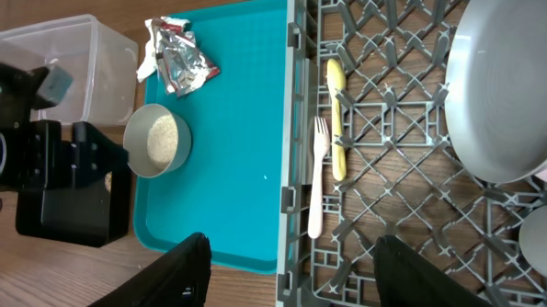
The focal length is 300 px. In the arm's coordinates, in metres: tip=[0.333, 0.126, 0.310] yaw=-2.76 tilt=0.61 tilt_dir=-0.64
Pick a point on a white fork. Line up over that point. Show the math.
White fork: at (322, 130)
Going straight down, the gripper lands at: (376, 186)
Gap right in the image ≈ -0.064 m
Gap up in the image ≈ 0.072 m
Image right, in the arm's axes = (cos(yaw), sin(yaw)) = (cos(-2.76), sin(-2.76)) = (-0.928, -0.372)
Image up, in the arm's axes = (-sin(yaw), cos(yaw)) = (0.372, -0.928)
Move = gap right * image right + gap up * image up = -0.064 * (-0.928, -0.372) + 0.072 * (0.372, -0.928) = (0.086, -0.043) m
Target = tip + move = (0.333, 0.126) + (0.086, -0.043) = (0.419, 0.083) m
Length of the move = sqrt(0.086^2 + (-0.043)^2) = 0.096 m
Lined up before moving (within 0.02 m)? 0.096 >= 0.02, so no
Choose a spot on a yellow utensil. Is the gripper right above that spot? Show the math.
Yellow utensil: at (336, 76)
Going straight down, the gripper lands at: (376, 186)
Gap right in the image ≈ -0.044 m
Gap up in the image ≈ 0.140 m
Image right, in the arm's axes = (cos(yaw), sin(yaw)) = (cos(-2.76), sin(-2.76)) = (-0.928, -0.372)
Image up, in the arm's axes = (-sin(yaw), cos(yaw)) = (0.372, -0.928)
Move = gap right * image right + gap up * image up = -0.044 * (-0.928, -0.372) + 0.140 * (0.372, -0.928) = (0.093, -0.114) m
Target = tip + move = (0.333, 0.126) + (0.093, -0.114) = (0.426, 0.012) m
Length of the move = sqrt(0.093^2 + (-0.114)^2) = 0.147 m
Lined up (within 0.02 m)? 0.147 >= 0.02, so no
